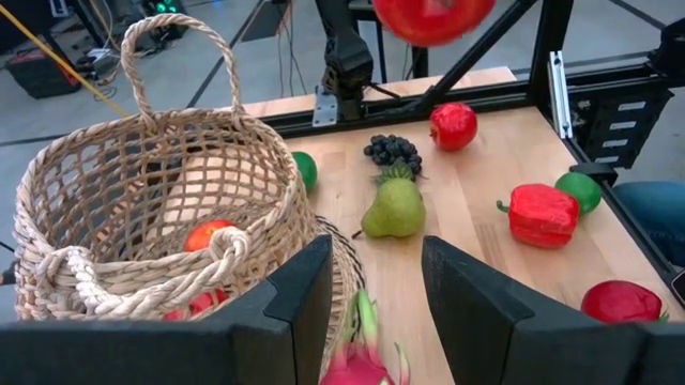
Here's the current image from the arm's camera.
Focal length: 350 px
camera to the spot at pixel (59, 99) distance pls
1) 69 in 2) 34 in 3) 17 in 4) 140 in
4) 140 in
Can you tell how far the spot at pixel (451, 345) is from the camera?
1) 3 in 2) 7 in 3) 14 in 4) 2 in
1) 3 in
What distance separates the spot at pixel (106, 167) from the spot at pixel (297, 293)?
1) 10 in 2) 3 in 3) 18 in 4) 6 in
3) 18 in
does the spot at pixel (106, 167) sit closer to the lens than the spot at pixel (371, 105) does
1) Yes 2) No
1) Yes
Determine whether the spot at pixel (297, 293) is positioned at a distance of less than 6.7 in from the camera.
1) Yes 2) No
1) Yes
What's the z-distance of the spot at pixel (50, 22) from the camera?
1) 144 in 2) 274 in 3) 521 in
1) 144 in
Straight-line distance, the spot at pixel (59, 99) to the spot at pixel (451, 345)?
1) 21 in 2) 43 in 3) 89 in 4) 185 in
4) 185 in
